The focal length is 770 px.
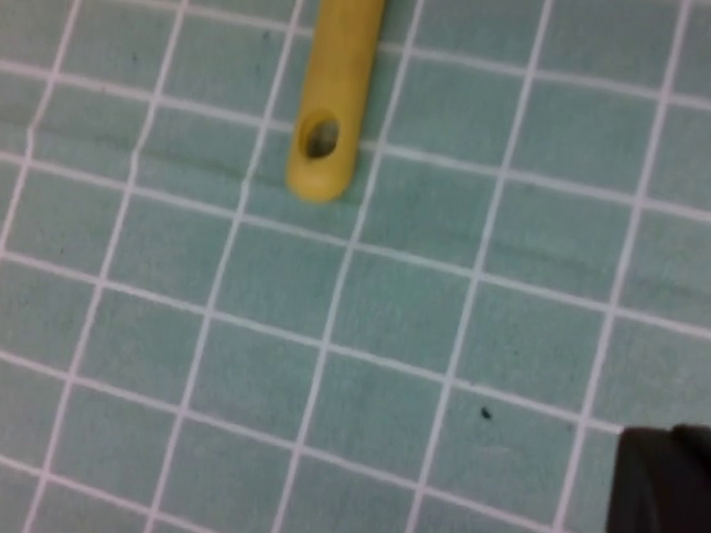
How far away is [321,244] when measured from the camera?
0.297 metres

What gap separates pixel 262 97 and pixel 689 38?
16.0cm

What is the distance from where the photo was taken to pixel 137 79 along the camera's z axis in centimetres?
32.3

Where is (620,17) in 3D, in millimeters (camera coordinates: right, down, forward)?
(97, -92, 287)

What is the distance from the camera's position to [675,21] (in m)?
0.283

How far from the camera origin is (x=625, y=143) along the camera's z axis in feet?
0.920

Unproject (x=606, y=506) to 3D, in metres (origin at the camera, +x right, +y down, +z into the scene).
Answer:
(0.086, 0.083, 0.267)

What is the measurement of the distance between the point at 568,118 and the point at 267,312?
13.4 centimetres

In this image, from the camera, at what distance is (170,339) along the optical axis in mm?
306

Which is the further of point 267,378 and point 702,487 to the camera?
point 267,378

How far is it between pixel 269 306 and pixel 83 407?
0.086m

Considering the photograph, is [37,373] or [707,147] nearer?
[707,147]

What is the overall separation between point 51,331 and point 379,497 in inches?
5.80

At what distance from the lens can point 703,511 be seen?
0.293ft

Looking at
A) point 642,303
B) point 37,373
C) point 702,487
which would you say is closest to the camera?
point 702,487

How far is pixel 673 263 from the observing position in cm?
27.2

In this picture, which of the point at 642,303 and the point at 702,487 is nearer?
the point at 702,487

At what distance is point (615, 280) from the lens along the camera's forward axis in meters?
0.275

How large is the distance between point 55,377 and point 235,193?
10.4 centimetres

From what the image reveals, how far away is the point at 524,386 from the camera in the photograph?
276 mm

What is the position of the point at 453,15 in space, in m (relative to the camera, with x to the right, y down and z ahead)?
(0.038, -0.096, 0.300)

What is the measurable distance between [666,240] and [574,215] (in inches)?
1.28

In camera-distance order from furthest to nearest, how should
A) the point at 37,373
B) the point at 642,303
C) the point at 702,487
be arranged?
the point at 37,373 > the point at 642,303 > the point at 702,487
